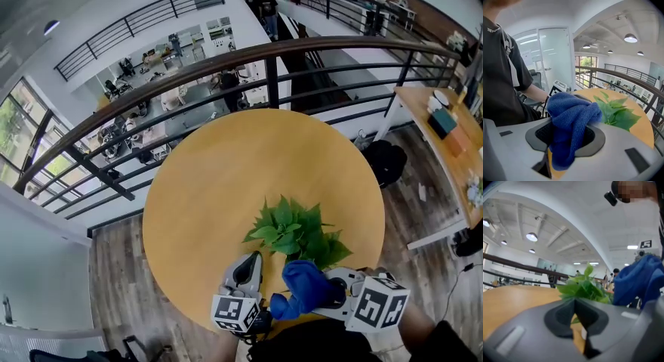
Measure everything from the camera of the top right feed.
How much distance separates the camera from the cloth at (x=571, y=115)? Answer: Approx. 0.073 metres.
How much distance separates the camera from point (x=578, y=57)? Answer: Approx. 5.201 metres.
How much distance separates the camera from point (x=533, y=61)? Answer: Approx. 1.228 metres.
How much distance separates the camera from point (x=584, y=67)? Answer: Approx. 1.550 metres.
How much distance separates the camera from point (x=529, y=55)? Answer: Approx. 1.091 metres.
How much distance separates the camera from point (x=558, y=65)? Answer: Approx. 1.657 metres.
